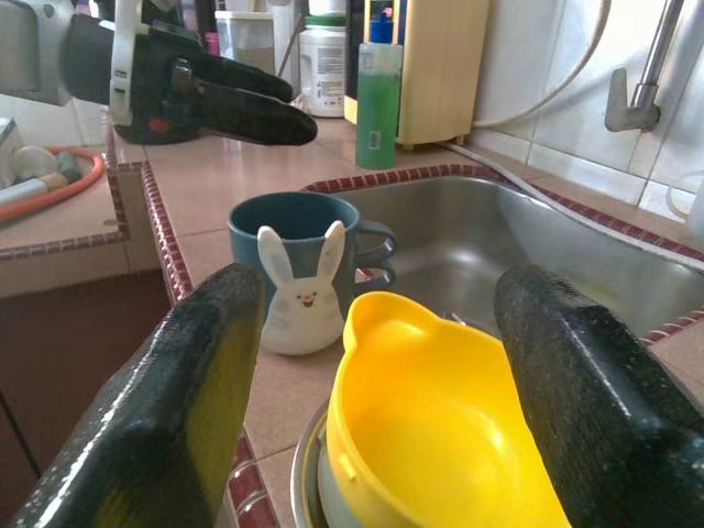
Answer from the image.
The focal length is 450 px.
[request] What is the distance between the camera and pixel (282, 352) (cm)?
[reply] 29.6 cm.
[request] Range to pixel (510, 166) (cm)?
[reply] 70.6 cm.
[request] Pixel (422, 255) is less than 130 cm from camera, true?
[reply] Yes.
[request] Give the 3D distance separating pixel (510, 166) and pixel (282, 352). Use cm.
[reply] 55.1 cm.
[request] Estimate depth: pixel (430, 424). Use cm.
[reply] 22.2 cm.
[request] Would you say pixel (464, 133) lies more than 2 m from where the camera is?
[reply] No.
